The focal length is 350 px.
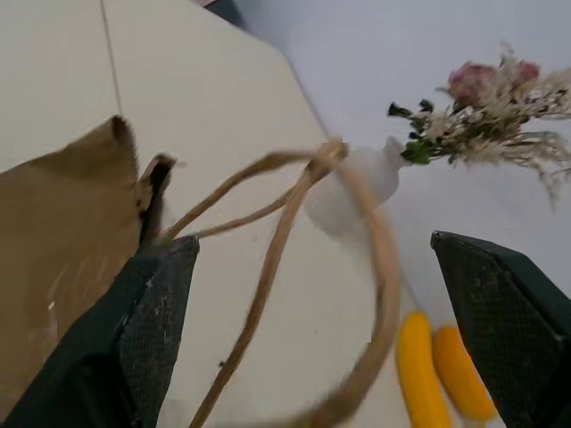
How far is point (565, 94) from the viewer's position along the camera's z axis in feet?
0.985

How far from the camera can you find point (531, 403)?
6.4 cm

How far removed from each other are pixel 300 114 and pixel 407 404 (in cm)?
52.2

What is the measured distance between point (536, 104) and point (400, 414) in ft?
1.104

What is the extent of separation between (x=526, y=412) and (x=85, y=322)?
0.083m

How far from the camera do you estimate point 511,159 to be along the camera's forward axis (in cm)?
34.4

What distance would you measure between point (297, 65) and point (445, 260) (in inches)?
31.09

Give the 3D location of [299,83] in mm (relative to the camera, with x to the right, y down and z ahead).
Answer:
(42, -296, 792)

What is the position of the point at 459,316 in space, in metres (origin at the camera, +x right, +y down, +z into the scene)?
(0.046, 0.026, 0.089)

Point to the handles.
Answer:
[277, 232]

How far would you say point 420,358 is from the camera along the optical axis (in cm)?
41.2

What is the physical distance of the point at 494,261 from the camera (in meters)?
0.074

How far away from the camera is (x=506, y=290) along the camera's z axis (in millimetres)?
70

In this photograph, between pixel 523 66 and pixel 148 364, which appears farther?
pixel 523 66

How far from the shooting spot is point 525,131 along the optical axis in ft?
1.087

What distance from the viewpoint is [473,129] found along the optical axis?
1.119 feet

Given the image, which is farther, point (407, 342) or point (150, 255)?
point (407, 342)

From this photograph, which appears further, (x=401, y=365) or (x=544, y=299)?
(x=401, y=365)
